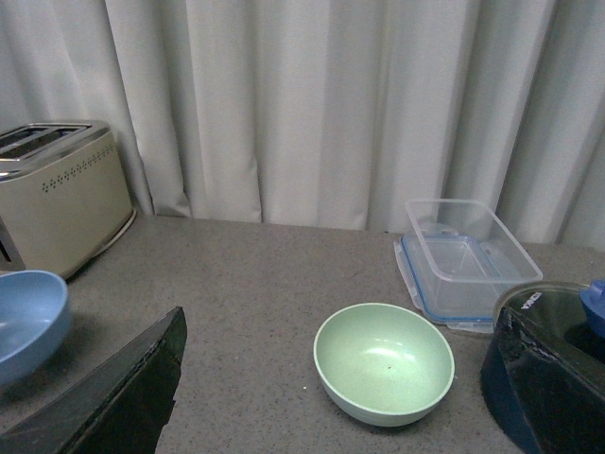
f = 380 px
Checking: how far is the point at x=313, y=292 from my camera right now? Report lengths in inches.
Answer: 21.0 in
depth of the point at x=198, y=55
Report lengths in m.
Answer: 0.549 m
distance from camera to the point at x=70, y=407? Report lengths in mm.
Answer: 66 mm
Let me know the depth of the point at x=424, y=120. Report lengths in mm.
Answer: 578 mm
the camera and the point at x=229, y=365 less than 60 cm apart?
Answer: yes
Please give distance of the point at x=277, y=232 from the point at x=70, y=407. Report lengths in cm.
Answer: 61.8 cm
